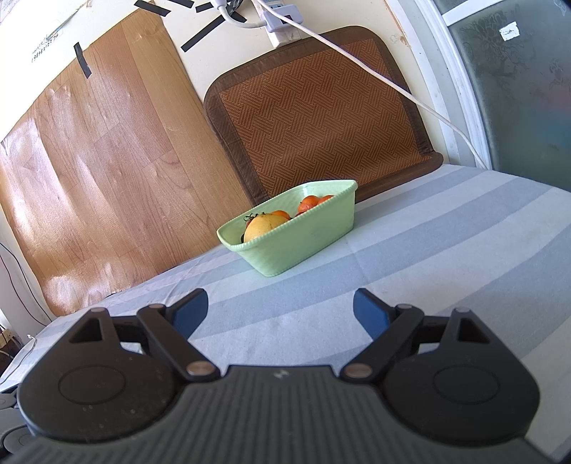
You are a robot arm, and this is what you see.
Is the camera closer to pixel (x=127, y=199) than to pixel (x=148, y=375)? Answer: no
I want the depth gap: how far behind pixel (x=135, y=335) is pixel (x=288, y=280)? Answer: Pixel (x=288, y=280) is farther by 0.195 m.
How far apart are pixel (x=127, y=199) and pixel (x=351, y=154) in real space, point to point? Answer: That's roughly 0.476 m.
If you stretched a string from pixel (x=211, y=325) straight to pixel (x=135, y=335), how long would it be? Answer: Approximately 0.182 m.
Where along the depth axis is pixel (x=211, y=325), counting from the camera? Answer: Pixel (x=211, y=325) sits about 0.249 m away.
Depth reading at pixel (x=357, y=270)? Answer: Somewhere near 0.234 m.
